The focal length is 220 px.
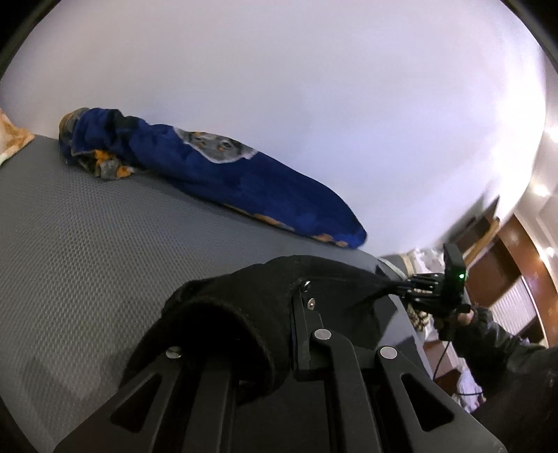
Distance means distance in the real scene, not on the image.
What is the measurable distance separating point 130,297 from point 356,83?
0.514 metres

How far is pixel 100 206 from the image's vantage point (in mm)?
204

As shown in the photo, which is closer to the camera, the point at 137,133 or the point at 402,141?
the point at 137,133

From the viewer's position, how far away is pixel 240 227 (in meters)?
0.375

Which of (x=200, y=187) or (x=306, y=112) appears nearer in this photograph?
(x=200, y=187)

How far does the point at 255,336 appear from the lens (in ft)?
0.224

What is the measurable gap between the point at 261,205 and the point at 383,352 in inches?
12.57

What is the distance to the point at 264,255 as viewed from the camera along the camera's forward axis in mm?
371

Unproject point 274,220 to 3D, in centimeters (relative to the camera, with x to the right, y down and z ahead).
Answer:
(-0.7, -2.7, 40.6)

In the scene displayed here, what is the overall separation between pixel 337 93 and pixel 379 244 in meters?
0.697

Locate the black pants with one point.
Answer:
(244, 296)

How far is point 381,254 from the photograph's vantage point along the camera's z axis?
969 mm

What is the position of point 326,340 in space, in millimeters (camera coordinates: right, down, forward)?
(19, 41, 75)

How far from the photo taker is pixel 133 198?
0.250m

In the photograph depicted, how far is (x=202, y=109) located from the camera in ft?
0.999

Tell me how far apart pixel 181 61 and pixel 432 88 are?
59.4cm

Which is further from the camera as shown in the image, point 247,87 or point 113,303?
point 247,87

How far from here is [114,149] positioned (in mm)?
210
